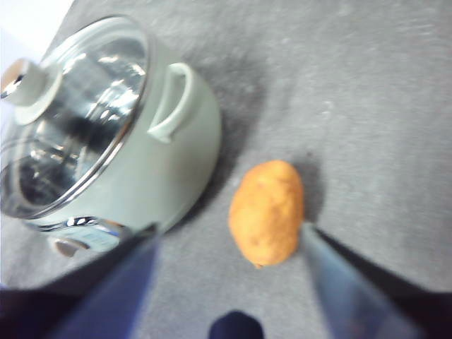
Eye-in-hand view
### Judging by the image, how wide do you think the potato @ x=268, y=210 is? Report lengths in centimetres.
~6.7 centimetres

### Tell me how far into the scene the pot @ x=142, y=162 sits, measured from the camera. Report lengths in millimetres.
~283 millimetres

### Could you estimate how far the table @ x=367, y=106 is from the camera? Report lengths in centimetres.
~31.3 centimetres

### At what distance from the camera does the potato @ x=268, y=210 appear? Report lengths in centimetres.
~26.5 centimetres

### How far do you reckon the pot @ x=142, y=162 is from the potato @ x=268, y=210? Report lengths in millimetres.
~119 millimetres

